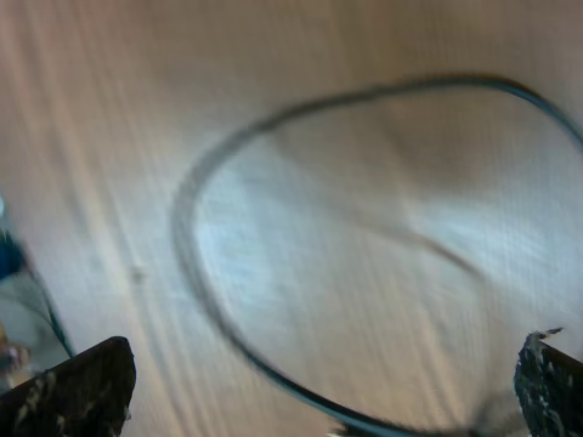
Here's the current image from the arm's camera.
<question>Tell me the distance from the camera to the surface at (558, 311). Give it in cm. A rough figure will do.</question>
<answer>19</answer>
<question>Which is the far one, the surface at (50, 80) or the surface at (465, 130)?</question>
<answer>surface at (50, 80)</answer>
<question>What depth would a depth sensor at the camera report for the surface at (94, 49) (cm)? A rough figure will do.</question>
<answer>22</answer>
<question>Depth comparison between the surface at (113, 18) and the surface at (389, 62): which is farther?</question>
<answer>surface at (113, 18)</answer>
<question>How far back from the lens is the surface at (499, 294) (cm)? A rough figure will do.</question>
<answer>20</answer>
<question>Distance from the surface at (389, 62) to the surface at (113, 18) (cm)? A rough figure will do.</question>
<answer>15</answer>
